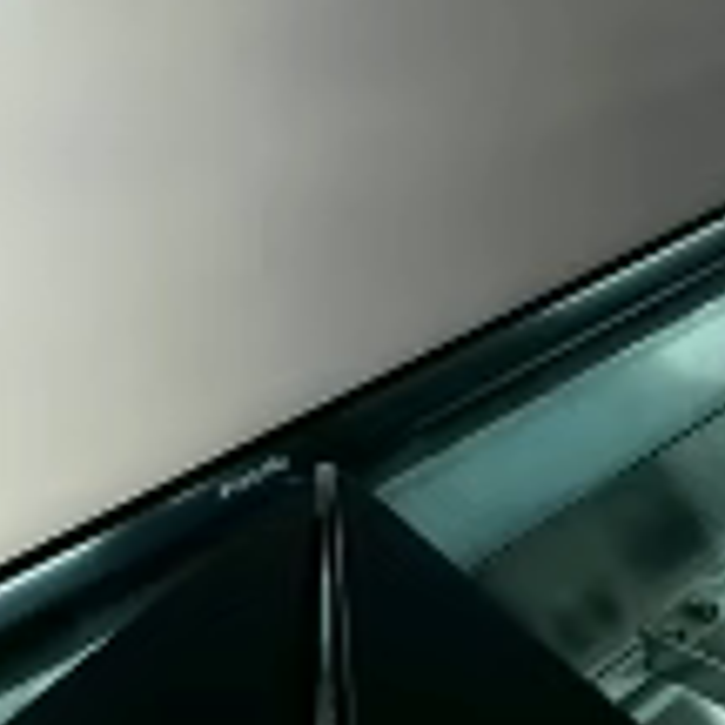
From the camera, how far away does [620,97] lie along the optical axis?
1.993ft

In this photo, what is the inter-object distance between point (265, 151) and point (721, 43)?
23.7 cm

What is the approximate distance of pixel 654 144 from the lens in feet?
2.038

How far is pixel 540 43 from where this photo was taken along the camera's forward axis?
580 millimetres

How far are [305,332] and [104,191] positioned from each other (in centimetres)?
8.1

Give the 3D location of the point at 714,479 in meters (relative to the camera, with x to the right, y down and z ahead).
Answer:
(0.135, 0.045, 0.625)

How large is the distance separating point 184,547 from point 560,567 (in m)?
0.152

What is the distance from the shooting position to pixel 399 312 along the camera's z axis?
1.744ft

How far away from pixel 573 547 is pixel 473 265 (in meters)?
0.108

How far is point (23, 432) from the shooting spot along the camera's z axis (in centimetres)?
44.7

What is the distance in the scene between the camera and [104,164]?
18.30 inches

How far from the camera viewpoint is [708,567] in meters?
0.608

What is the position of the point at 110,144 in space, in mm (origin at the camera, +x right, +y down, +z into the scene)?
(-73, -64, 466)

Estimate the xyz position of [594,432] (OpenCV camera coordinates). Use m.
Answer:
(0.082, 0.025, 0.579)

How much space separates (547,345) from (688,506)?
8.8 centimetres

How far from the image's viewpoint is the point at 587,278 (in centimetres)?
60.0

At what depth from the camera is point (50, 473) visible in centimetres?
45.2

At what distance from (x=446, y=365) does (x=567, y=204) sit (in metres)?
0.083
